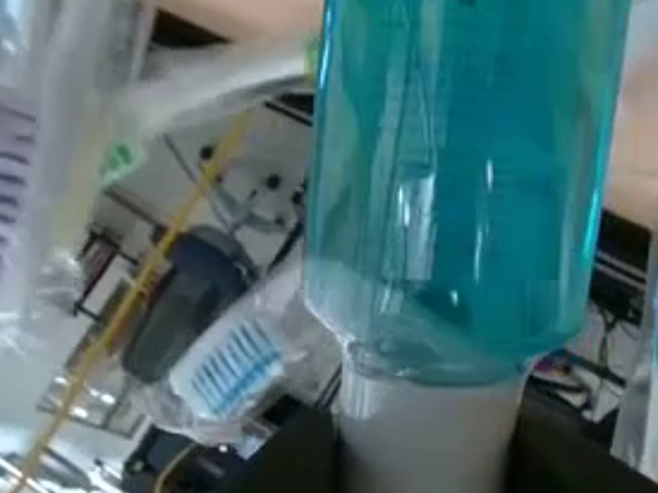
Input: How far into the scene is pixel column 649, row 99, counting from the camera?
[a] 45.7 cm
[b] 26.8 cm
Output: b
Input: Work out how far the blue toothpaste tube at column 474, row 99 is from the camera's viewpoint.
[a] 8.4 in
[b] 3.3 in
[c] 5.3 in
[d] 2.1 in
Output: b
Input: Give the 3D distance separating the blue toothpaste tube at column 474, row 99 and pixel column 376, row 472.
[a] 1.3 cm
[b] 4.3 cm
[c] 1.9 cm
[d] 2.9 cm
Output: b
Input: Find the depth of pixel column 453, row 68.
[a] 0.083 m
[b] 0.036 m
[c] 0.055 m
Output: a
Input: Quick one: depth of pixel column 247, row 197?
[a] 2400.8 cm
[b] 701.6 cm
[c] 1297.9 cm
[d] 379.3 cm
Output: d
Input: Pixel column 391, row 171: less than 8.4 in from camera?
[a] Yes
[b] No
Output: a
